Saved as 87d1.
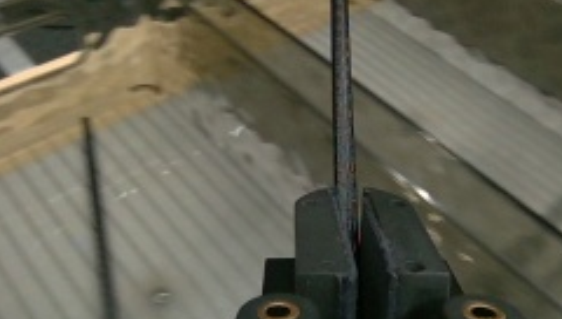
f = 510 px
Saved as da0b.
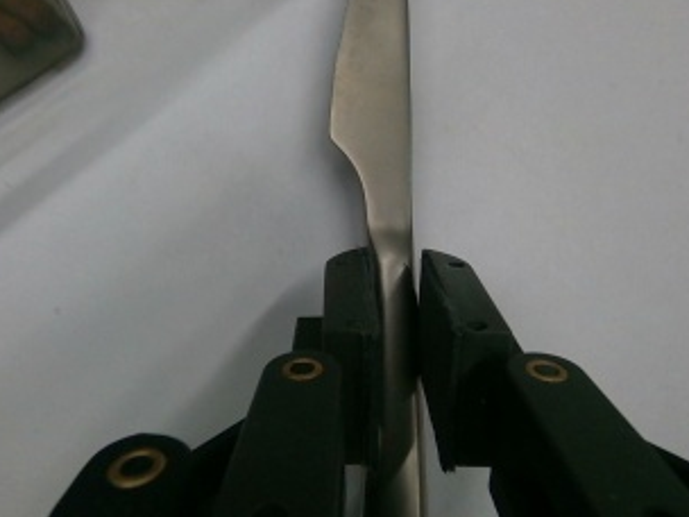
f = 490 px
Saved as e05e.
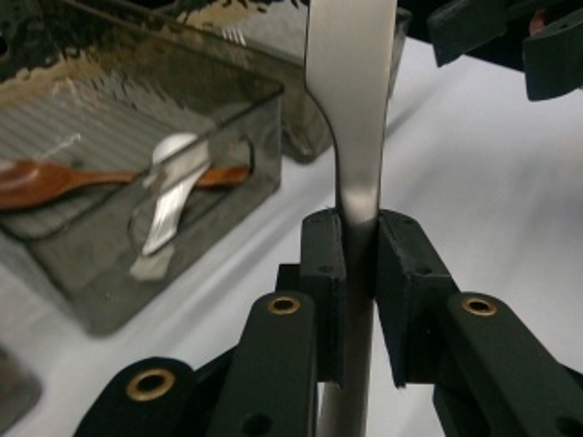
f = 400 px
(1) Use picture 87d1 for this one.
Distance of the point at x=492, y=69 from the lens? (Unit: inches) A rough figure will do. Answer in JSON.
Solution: {"value_in": 14}
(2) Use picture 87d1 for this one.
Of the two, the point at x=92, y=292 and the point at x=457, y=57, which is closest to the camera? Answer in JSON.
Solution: {"value": "point at x=92, y=292"}
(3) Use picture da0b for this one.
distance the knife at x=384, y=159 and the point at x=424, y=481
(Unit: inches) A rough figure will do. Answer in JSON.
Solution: {"value_in": 3}
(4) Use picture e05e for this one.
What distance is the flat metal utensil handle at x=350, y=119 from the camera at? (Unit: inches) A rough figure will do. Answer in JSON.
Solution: {"value_in": 3}
